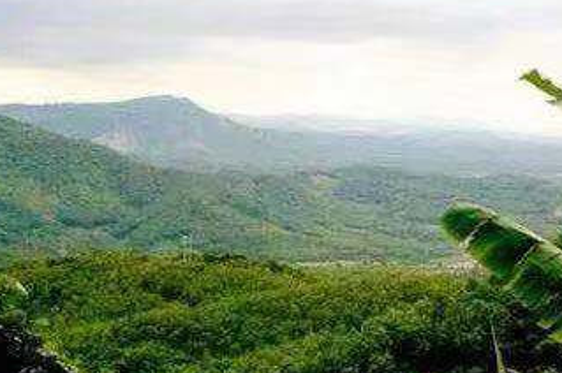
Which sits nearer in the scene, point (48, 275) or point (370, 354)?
point (370, 354)

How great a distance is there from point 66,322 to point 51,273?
560cm

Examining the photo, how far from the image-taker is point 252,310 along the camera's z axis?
20861 millimetres

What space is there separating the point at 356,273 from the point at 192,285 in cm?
1430

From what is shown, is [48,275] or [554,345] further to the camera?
[48,275]

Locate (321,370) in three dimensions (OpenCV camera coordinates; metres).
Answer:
(0.58, 2.59, 11.81)

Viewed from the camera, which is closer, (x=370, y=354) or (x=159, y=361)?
(x=370, y=354)

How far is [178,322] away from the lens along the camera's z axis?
823 inches

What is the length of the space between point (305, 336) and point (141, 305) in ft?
29.4

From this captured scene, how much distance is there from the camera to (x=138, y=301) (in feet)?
82.1

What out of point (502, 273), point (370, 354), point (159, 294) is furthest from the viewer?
point (159, 294)

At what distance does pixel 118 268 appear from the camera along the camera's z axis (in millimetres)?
29246

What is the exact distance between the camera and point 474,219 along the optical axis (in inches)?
129

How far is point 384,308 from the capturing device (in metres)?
17.8

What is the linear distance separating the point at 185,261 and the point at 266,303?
10.6 m

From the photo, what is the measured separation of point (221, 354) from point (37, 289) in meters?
10.7

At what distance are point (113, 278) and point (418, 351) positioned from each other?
18223mm

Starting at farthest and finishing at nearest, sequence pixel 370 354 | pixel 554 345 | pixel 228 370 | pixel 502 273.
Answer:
1. pixel 228 370
2. pixel 370 354
3. pixel 554 345
4. pixel 502 273

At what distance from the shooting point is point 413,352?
36.9 ft

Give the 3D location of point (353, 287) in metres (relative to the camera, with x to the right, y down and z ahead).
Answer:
(1.85, 2.59, 21.34)

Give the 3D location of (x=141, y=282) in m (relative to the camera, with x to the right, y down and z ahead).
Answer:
(-4.26, 3.01, 27.03)

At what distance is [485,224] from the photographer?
10.6ft

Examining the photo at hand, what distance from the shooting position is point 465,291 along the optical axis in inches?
503
